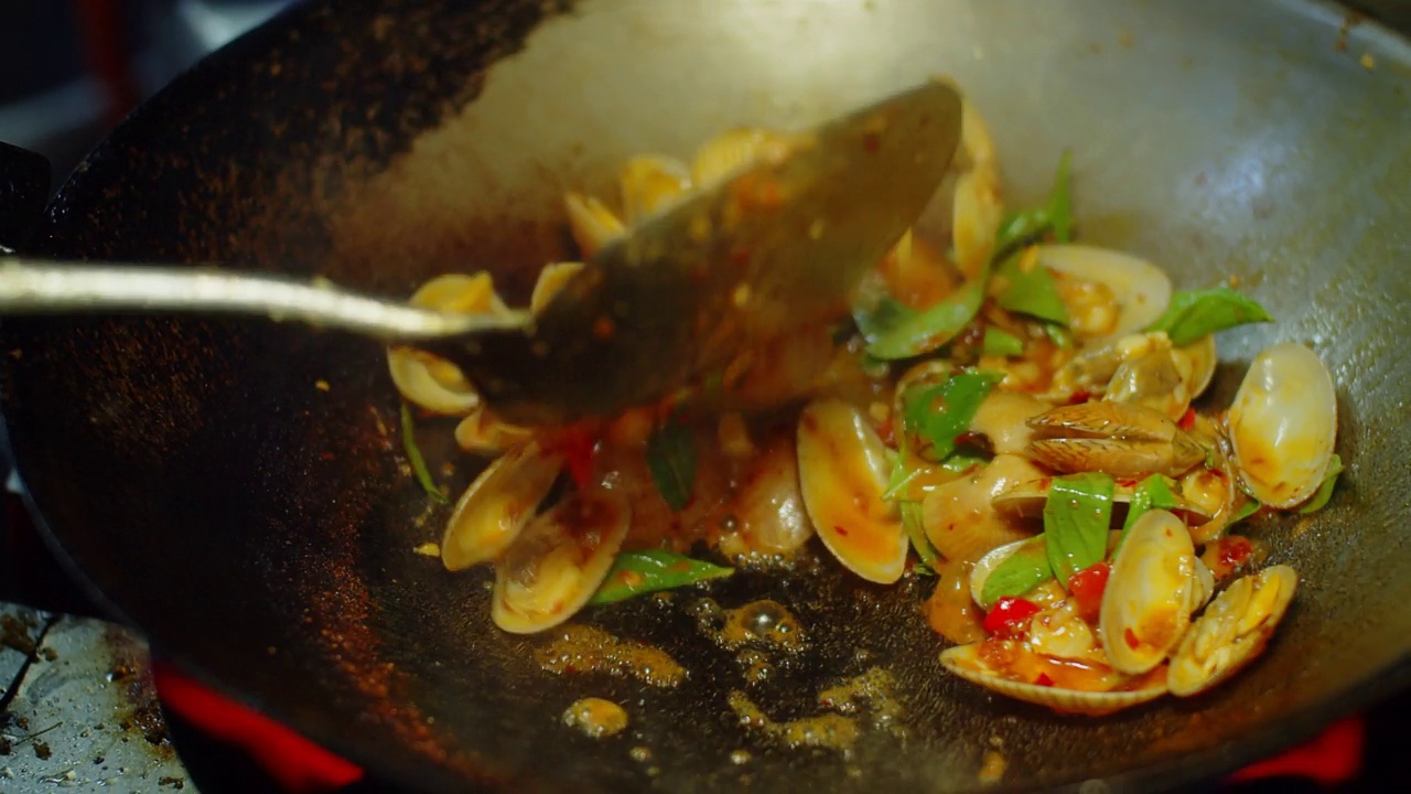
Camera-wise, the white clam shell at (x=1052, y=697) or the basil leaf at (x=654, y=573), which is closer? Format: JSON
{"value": "white clam shell"}
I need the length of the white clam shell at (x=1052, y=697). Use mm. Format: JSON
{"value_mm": 46}
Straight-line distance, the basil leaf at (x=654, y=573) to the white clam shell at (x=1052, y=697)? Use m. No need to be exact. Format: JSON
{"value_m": 0.10}
